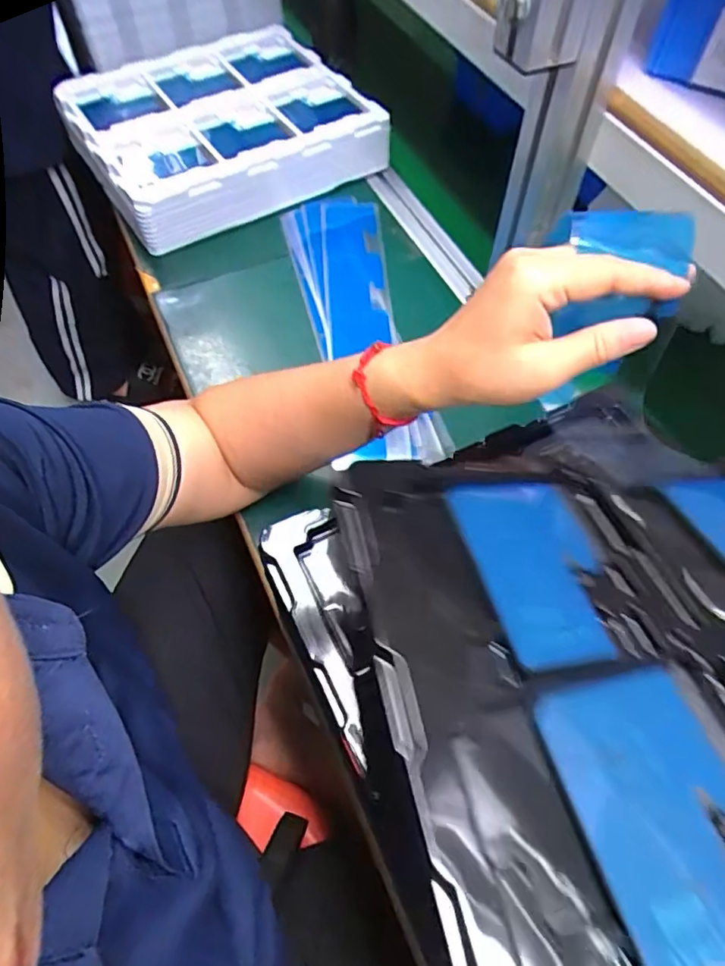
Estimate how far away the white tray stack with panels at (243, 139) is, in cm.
72.6
